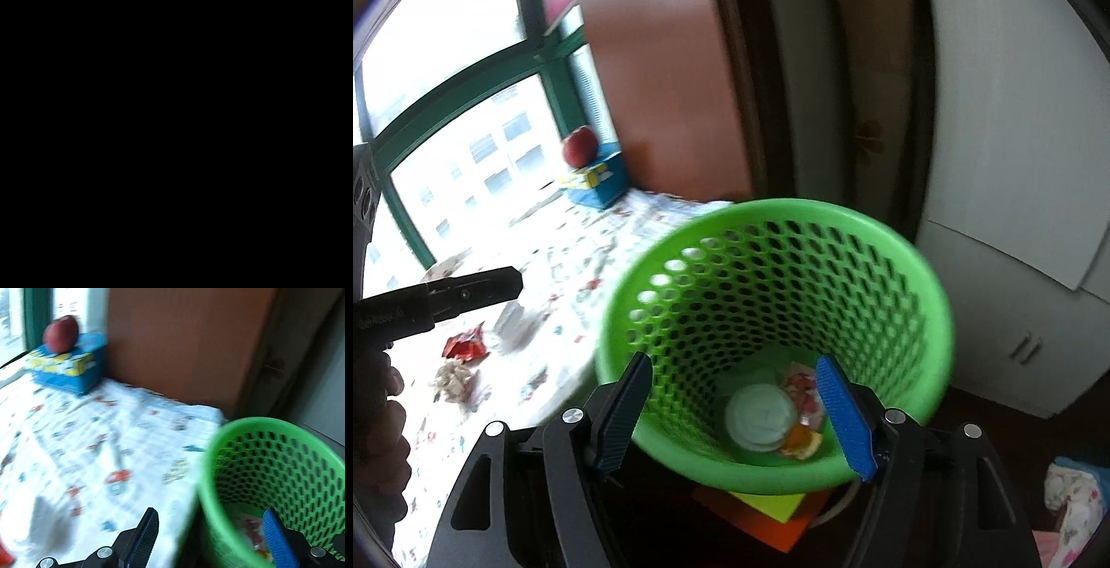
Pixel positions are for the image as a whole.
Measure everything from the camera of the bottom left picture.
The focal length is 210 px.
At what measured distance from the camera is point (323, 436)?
528mm

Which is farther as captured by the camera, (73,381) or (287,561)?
(73,381)

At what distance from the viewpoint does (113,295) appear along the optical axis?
0.34m

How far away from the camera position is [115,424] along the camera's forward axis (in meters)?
0.36

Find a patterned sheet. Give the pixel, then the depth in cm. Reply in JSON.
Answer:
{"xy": [56, 448], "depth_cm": 31.7}

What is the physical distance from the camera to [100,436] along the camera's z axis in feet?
1.12

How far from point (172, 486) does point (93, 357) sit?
316mm

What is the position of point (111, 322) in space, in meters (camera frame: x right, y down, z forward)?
(-0.129, -0.214, 0.375)

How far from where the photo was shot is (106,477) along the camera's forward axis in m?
0.28

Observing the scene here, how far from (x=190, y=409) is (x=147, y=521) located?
0.31 meters

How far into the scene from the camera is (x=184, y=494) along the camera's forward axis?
0.861 ft

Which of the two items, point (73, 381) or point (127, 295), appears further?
point (73, 381)

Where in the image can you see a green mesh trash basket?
(281, 461)

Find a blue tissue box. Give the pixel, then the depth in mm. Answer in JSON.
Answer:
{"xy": [70, 368], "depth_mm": 378}

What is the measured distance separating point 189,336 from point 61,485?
30.6 centimetres

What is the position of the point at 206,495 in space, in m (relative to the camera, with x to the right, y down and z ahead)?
(0.035, 0.070, 0.209)

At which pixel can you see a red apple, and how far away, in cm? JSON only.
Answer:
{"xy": [60, 333], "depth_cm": 37.1}

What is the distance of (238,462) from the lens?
358mm

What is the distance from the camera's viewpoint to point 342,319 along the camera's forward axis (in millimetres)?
368

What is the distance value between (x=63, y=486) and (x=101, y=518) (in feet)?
0.27

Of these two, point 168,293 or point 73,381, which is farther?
point 73,381
